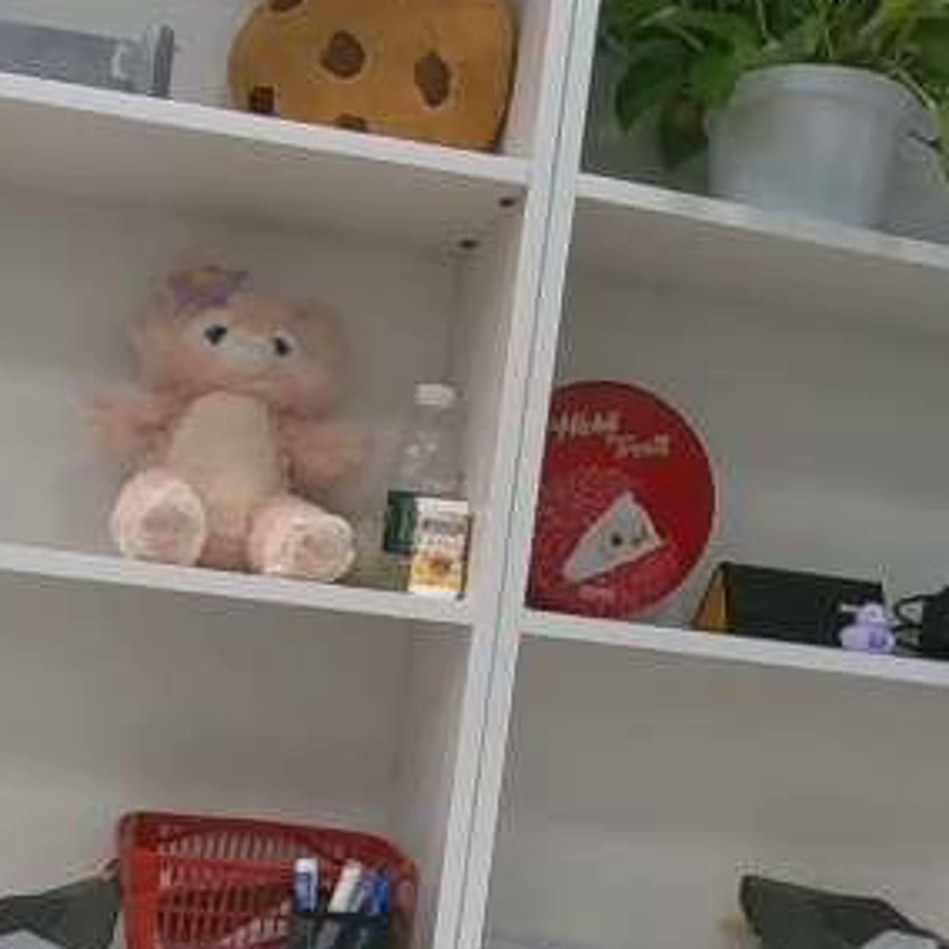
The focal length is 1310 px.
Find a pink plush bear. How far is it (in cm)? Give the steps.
Location: (228, 426)
Edges: (95, 407), (354, 433)
Apparent size = √((354 - 95)² + (433 - 407)²) = 260 px
True size ≈ 22.2 cm
Distance = focal length · true size / apparent size = 1310 · 22.2 / 260 = 111.9 cm
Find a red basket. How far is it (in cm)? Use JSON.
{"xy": [205, 883], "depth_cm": 105.3}
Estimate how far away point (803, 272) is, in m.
1.157
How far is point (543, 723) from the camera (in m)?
1.284
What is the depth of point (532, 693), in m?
1.280
